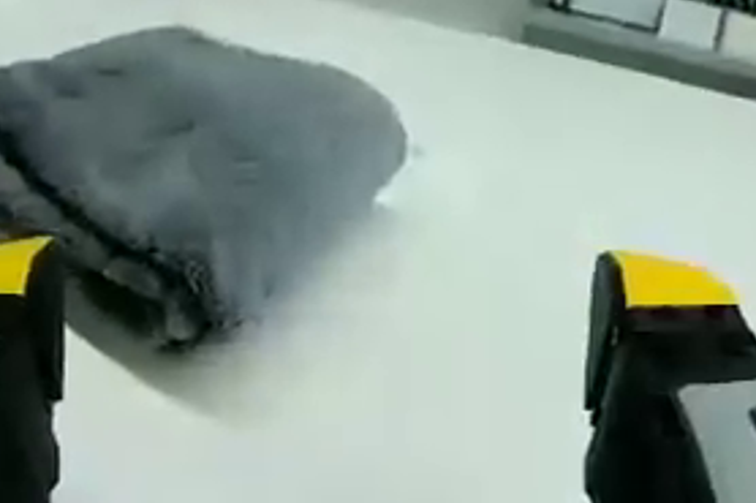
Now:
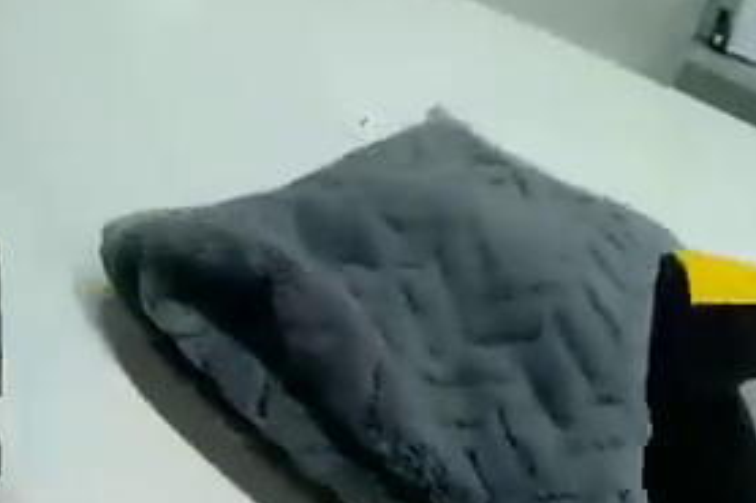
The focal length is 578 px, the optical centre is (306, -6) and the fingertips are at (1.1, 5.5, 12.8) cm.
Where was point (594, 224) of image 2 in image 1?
[277, 72]
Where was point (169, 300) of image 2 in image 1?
out of view
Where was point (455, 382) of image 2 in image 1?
[128, 156]
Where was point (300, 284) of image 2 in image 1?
[10, 84]
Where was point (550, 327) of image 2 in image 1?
[205, 124]
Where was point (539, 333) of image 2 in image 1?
[193, 126]
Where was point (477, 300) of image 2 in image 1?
[156, 112]
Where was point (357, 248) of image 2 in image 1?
[75, 87]
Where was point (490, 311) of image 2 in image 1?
[166, 118]
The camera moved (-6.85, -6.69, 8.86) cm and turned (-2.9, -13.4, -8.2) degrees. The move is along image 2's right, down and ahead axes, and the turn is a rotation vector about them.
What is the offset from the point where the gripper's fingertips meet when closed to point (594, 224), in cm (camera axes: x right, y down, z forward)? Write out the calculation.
Same point in image 1: (277, 72)
Lens distortion: too large to triangulate
Estimated depth ≈ 19.9 cm
Right of the camera ≈ 11.6 cm
Down from the camera ≈ 9.3 cm
From the fingertips = (right, down, depth) - fingertips = (11.6, 9.3, 19.9) - (1.1, 5.5, 12.8) = (10.5, 3.8, 7.1) cm
Between the fingers? no
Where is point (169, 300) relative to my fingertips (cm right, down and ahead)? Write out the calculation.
Same point in image 1: out of view, so can't triangulate
Estimated depth ≈ 15.4 cm
Right of the camera ≈ -4.1 cm
Down from the camera ≈ 9.3 cm
From the fingertips = (right, down, depth) - fingertips = (-4.1, 9.3, 15.4) - (1.1, 5.5, 12.8) = (-5.2, 3.8, 2.6) cm
Between the fingers? no
